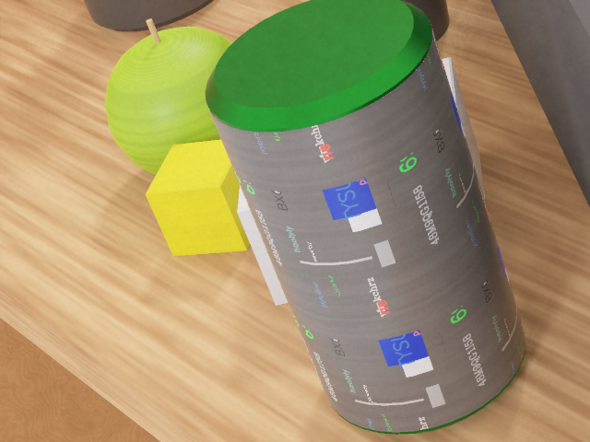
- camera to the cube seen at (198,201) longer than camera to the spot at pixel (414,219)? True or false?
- true
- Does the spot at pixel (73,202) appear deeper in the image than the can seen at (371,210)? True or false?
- true
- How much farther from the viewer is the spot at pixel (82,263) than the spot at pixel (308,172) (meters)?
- Close to 0.195 m.
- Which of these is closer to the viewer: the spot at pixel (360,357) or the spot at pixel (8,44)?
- The spot at pixel (360,357), by the look of it.
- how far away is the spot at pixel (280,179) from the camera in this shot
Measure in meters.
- The depth is 0.425 m.
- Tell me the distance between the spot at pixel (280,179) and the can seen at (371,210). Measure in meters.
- About 0.026 m apart.
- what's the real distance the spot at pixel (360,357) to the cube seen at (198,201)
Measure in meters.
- Somewhere around 0.138 m.
